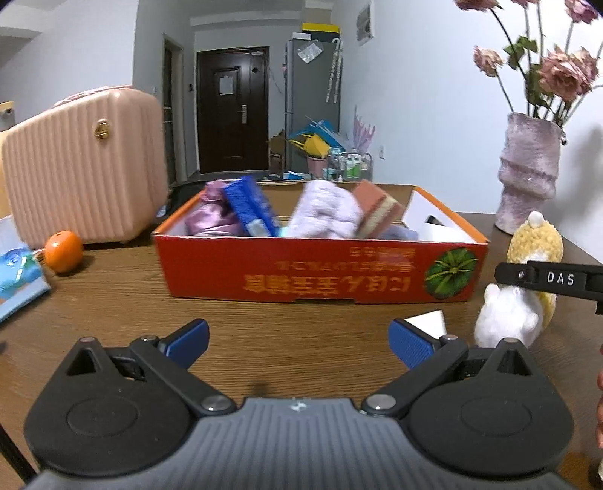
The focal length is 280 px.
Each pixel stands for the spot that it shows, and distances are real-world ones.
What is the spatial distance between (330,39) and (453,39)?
209.6 centimetres

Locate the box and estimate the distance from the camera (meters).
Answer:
[320, 271], 0.248 meters

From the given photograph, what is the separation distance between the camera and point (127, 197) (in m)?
0.34

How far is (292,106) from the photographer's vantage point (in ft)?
8.49

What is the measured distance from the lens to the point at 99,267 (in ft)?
1.04

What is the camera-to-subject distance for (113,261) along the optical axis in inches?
13.13

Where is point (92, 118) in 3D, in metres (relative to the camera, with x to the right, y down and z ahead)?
(-0.284, -0.181, 0.274)

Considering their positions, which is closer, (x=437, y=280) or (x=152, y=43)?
(x=437, y=280)

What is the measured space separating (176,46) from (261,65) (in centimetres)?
147.5

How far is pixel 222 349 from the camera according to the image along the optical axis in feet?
0.70

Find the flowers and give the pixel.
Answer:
[558,72]

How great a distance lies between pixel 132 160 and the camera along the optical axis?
12.80 inches

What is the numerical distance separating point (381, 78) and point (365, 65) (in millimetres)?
398

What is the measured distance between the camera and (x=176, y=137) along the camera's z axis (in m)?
3.41

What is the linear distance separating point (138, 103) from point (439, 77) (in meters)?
1.19

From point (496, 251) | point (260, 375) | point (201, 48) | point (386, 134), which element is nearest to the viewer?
point (260, 375)

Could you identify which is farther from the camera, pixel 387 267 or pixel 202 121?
pixel 202 121

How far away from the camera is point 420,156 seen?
48.88 inches

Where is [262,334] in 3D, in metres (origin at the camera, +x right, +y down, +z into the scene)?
(-0.032, 0.070, 0.231)
